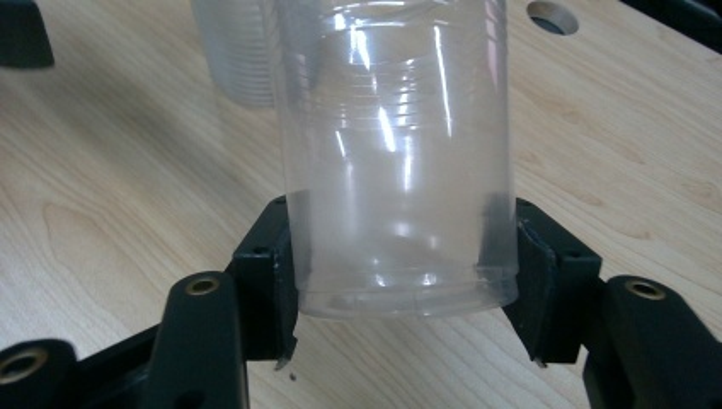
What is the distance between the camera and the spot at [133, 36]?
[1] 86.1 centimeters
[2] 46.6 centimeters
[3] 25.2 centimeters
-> [3]
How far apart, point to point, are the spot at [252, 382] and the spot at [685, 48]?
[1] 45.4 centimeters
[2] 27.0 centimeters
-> [1]
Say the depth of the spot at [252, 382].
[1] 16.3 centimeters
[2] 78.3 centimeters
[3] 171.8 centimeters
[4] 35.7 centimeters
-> [1]
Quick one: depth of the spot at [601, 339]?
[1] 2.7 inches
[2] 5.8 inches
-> [1]
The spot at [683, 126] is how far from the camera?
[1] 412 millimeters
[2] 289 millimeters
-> [2]
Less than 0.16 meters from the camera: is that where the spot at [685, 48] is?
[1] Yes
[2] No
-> [2]
